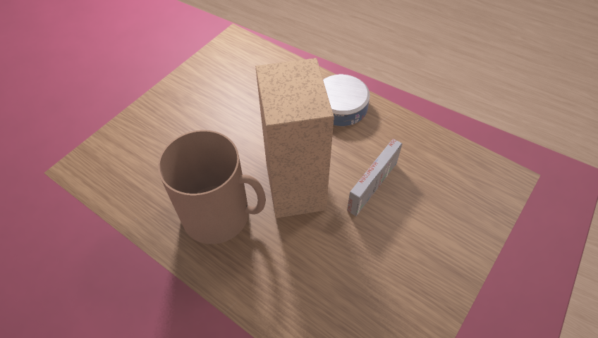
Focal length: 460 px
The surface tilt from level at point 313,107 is 0 deg.
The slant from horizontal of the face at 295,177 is 90 deg.
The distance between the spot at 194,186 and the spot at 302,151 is 7.7 inches.
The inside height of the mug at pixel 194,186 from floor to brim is 4.7 inches.
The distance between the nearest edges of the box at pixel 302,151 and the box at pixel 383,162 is 1.1 inches.
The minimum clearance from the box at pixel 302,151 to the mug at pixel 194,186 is 0.4 inches.
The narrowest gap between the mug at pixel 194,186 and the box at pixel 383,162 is 4.2 inches.
